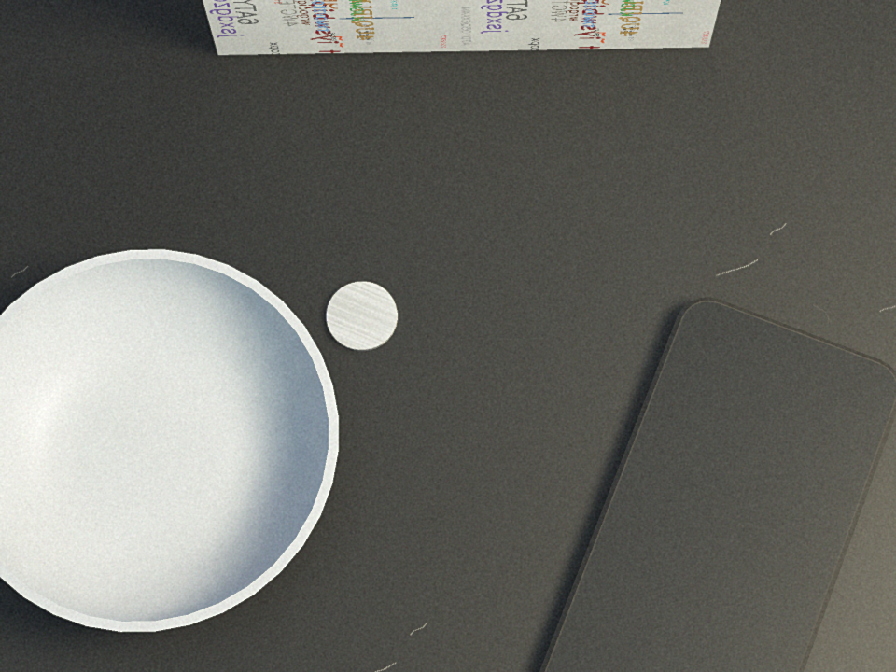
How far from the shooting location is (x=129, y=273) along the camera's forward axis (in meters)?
0.713

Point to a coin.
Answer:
(361, 315)

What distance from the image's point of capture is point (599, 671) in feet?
2.278

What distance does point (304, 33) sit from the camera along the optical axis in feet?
2.429

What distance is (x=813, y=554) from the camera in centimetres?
70.3

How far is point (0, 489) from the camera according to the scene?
27.76 inches

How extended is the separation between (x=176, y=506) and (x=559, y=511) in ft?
0.389

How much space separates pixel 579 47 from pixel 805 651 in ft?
0.684

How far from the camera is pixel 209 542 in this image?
0.710 meters

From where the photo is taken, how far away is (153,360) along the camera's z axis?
0.726 metres

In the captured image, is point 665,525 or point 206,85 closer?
point 665,525

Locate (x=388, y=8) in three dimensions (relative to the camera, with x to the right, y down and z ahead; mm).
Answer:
(-19, -102, 722)

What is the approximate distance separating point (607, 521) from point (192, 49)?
0.207m

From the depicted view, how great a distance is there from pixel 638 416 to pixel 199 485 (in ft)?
0.453

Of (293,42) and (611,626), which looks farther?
(293,42)

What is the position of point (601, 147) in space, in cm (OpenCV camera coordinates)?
(5.0, -6.1, 74.8)

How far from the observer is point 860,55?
75.5 cm
